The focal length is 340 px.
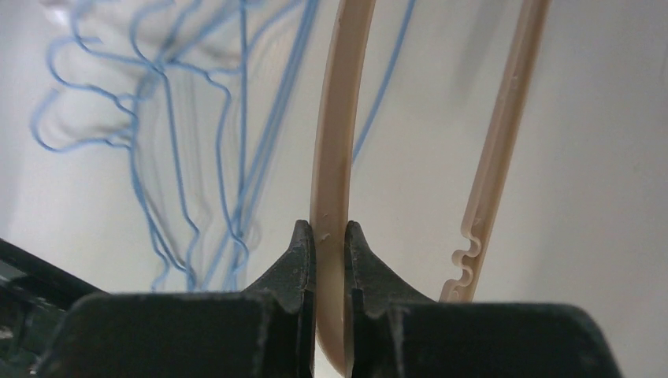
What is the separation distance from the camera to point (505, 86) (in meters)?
0.26

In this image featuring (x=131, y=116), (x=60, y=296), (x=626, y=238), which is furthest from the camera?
(x=60, y=296)

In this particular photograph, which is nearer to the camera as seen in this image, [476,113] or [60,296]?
[476,113]

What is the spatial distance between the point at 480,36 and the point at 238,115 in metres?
0.21

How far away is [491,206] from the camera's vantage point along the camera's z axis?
10.45 inches

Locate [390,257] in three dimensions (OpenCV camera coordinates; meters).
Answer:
(0.045, 0.058, 0.285)

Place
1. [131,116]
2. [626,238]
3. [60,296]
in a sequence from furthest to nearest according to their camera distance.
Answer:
[60,296] > [131,116] > [626,238]

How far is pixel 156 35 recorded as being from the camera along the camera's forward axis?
326mm

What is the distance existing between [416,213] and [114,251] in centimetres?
30.6

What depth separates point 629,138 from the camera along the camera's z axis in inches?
9.56

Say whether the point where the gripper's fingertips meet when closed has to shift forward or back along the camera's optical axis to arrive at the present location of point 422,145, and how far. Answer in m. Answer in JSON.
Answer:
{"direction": "forward", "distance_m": 0.126}

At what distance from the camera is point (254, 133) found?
1.009ft

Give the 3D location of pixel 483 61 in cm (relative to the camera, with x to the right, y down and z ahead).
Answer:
(11.4, -9.9, 26.2)

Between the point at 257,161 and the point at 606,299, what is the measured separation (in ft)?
0.98

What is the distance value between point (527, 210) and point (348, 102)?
203mm

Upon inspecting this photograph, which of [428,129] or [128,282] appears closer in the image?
[428,129]

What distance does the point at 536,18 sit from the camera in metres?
0.25

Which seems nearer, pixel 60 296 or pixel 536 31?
pixel 536 31

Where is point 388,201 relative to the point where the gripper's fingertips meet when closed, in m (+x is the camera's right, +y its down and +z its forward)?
(0.045, -0.006, 0.134)

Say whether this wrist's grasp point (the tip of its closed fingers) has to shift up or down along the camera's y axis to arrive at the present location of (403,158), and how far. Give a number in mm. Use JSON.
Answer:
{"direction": "up", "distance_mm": 42}

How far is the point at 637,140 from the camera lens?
0.24m

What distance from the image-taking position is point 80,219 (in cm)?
35.6

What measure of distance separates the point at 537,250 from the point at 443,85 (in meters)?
0.15

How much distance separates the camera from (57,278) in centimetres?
36.9

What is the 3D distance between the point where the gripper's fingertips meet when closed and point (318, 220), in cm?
2.7

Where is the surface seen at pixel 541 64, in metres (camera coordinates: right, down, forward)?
(0.154, -0.093, 0.253)

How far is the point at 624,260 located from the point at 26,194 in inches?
22.44
